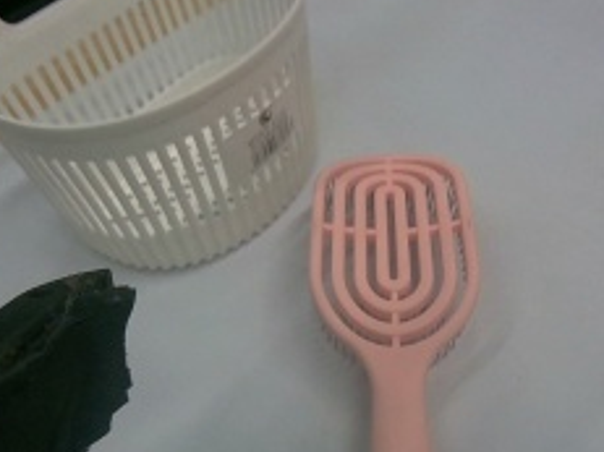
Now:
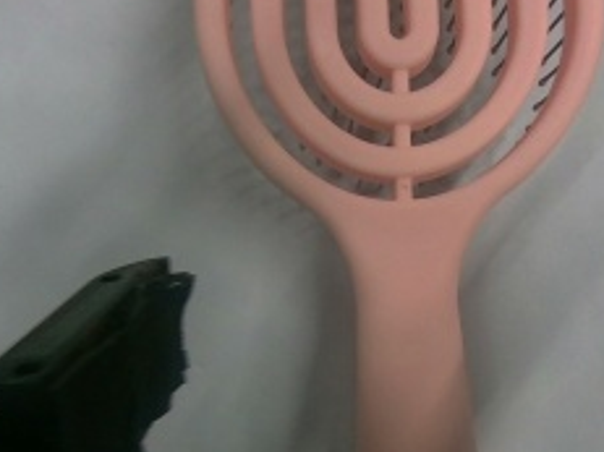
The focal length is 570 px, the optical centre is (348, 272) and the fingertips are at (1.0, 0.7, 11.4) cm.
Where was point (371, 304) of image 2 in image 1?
[379, 394]
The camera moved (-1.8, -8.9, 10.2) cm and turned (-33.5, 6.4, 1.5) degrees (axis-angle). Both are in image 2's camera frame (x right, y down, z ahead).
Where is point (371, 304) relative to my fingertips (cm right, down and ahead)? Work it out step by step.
Same point in image 1: (379, 394)
Lens distortion: small
Corrected for the turn = (379, 394) rotated by (33.5, -6.4, -1.5) degrees = (312, 48)
Parallax in y = 48 - 304 = -256 px
Pixels from centre = 48 - 272 = -224 px
Depth = (focal length * move down - pixels from centre * move ahead) / parallax = (570 * (-8.9) - (-224) * 10.2) / (-256) = (-5073 - (-2284.8)) / (-256) = -2788.2 / (-256) = 10.9 cm
Right of the camera = (x - centre x) * depth / focal length = (371 - 348) * 10.9 / 570 = 0.4 cm
Down from the camera = (y - centre y) * depth / focal length = (304 - 272) * 10.9 / 570 = 0.6 cm
From the fingertips = (right, down, depth) - fingertips = (0.4, 0.6, 10.9) - (1.0, 0.7, 11.4) = (-0.6, -0.1, -0.5) cm
Between the fingers? yes
